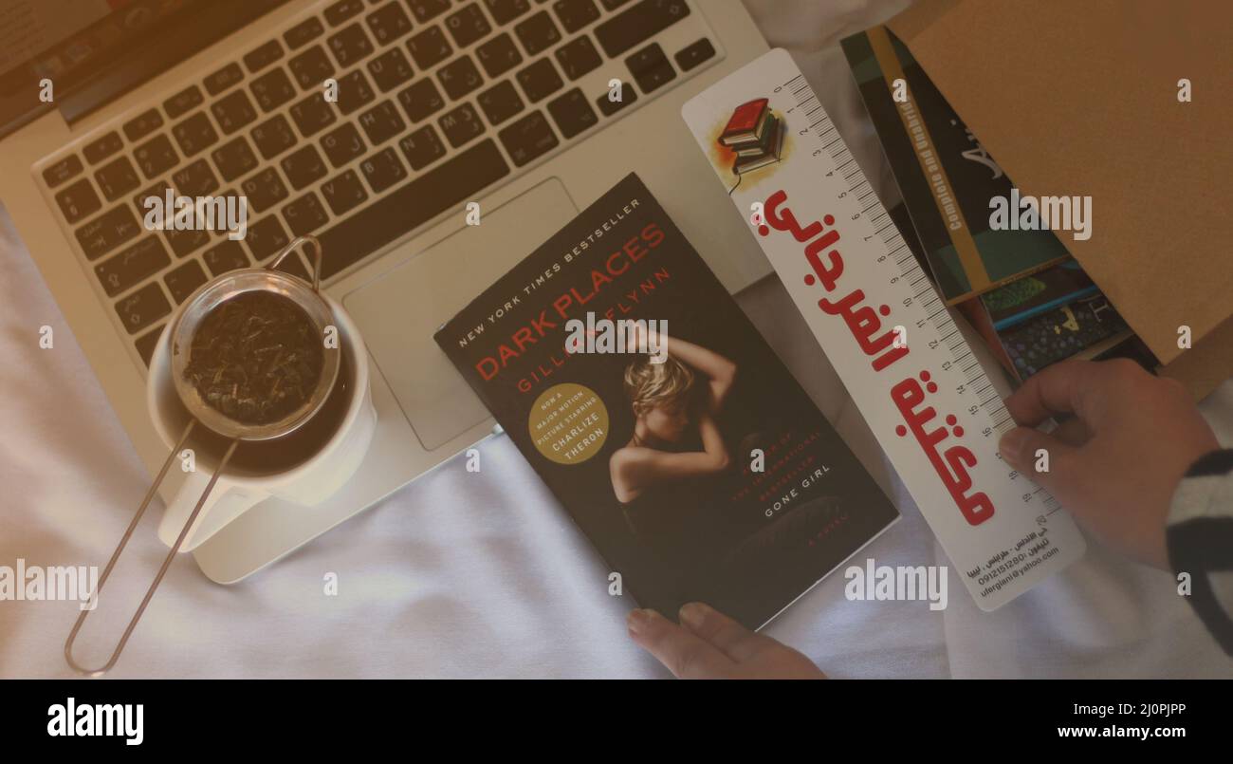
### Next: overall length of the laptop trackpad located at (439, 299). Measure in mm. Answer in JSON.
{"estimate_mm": 112}

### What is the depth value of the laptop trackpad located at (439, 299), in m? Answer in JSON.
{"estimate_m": 0.553}

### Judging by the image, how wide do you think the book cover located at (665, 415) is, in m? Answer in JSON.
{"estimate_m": 0.108}

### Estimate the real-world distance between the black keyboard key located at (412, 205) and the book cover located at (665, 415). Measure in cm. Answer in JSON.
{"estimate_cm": 13.6}

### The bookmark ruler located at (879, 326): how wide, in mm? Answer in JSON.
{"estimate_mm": 51}

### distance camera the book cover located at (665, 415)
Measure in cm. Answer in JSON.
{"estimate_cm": 54.8}

